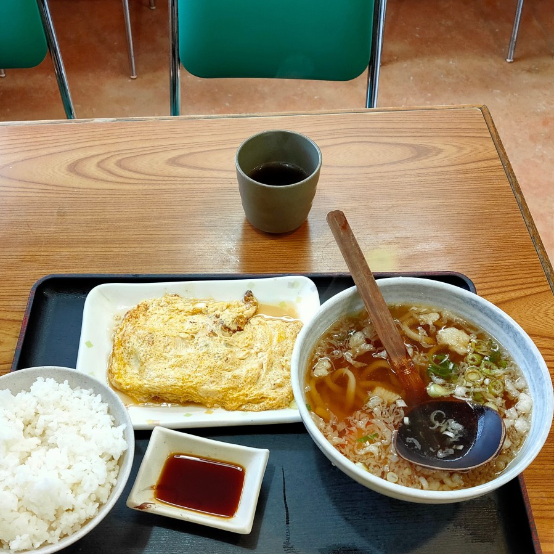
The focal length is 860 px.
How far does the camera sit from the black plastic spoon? 59.4 cm
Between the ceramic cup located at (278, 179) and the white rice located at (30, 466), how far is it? 32.9 cm
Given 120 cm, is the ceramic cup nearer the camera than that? yes
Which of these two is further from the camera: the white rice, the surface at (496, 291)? the surface at (496, 291)
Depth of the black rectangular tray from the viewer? 60.0 cm
